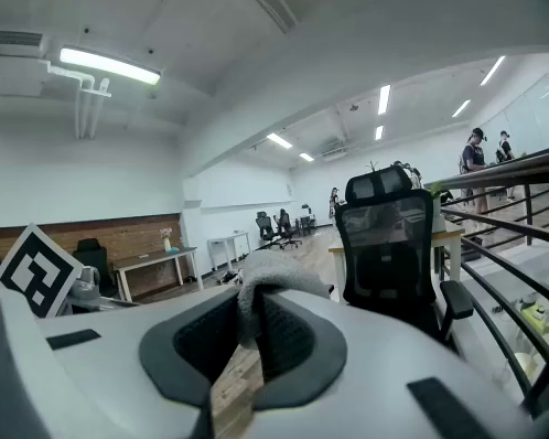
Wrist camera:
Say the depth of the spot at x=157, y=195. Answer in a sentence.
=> The camera is separated from the spot at x=157, y=195 by 8.3 feet.
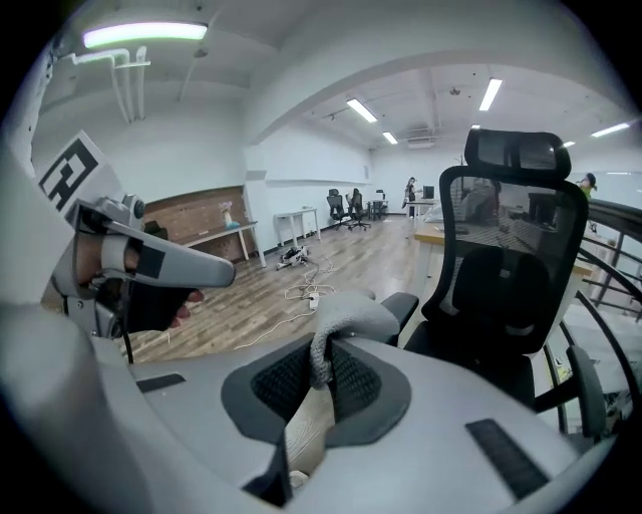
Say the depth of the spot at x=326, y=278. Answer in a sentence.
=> The camera is separated from the spot at x=326, y=278 by 6.0 feet.
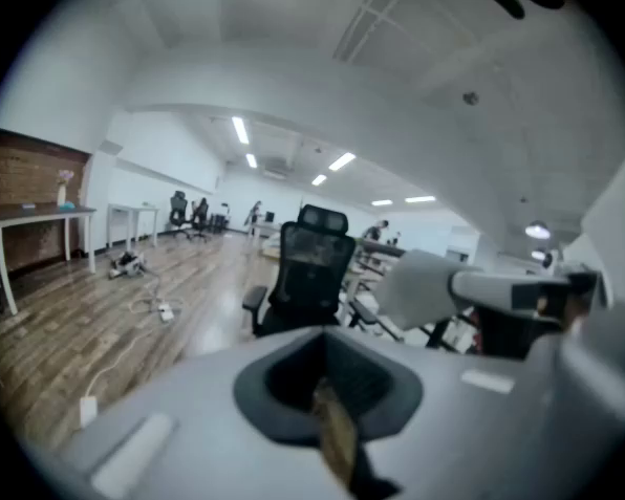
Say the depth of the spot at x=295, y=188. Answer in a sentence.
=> The camera is separated from the spot at x=295, y=188 by 20.1 feet.
